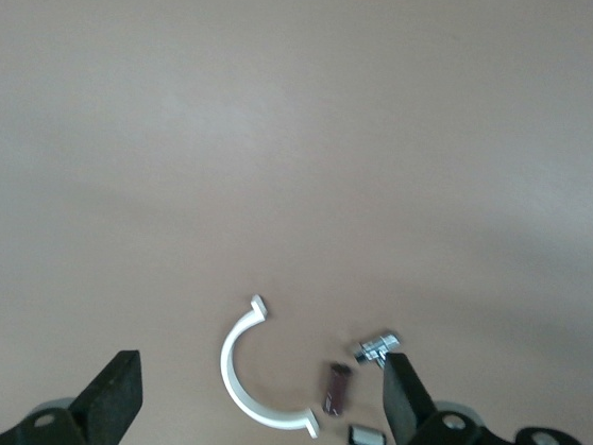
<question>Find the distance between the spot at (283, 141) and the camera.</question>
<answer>The spot at (283, 141) sits about 52.6 cm away.</answer>
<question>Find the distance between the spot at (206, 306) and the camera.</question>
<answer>The spot at (206, 306) sits about 56.9 cm away.</answer>
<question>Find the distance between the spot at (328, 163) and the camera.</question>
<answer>The spot at (328, 163) sits about 52.1 cm away.</answer>
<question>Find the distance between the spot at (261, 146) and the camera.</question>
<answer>The spot at (261, 146) sits about 53.1 cm away.</answer>
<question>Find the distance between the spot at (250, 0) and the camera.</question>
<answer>The spot at (250, 0) sits about 51.0 cm away.</answer>
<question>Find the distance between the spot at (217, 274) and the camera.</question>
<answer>The spot at (217, 274) sits about 56.1 cm away.</answer>
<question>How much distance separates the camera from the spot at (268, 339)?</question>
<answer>Maybe 56.2 cm.</answer>
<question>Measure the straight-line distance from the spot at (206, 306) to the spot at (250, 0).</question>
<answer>Roughly 40.4 cm in a straight line.</answer>
